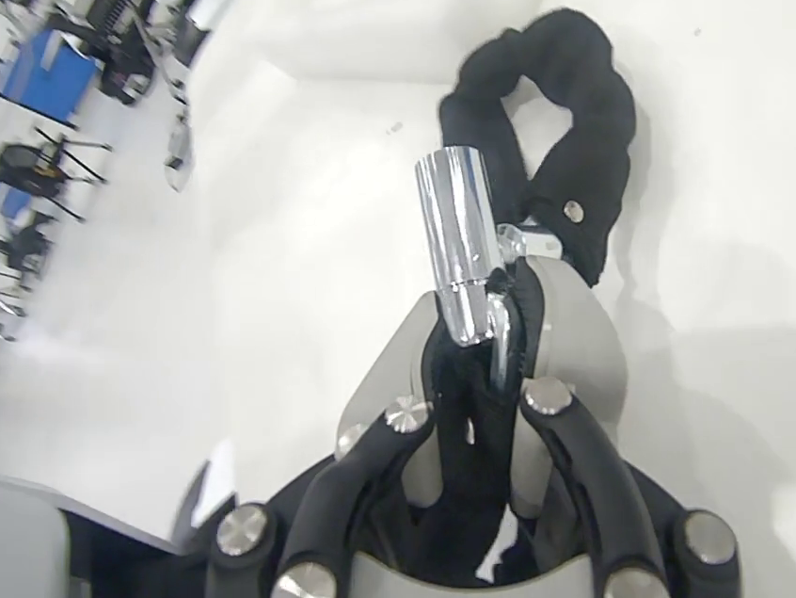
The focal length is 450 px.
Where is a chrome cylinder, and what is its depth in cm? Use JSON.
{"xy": [453, 182], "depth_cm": 11.2}
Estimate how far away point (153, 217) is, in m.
2.903
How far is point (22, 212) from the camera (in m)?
4.317
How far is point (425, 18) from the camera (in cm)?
21.1
